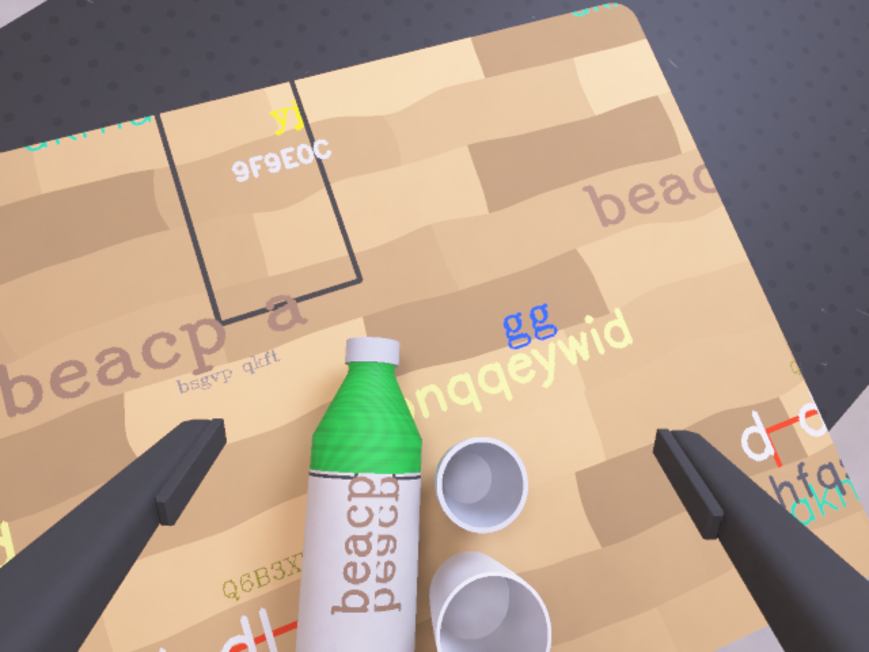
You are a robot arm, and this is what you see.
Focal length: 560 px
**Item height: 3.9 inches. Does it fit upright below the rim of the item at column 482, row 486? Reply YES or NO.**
NO.

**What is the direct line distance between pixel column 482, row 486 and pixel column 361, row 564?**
About 3.6 inches.

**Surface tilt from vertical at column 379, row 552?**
About 73°.

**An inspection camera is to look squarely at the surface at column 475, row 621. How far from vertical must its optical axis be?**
About 0°.

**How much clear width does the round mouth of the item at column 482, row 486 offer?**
About 1.6 inches.

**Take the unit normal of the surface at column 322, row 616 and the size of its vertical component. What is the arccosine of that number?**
About 34°.

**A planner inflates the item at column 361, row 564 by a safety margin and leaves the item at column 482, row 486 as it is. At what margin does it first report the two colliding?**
About 0.3 inches.

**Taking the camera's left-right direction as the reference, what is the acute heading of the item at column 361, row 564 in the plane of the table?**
About 88°.

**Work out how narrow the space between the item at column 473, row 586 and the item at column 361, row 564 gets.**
About 0.3 inches.

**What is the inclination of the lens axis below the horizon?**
About 77°.

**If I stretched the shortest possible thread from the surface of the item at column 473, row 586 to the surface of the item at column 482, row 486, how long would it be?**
About 0.6 inches.

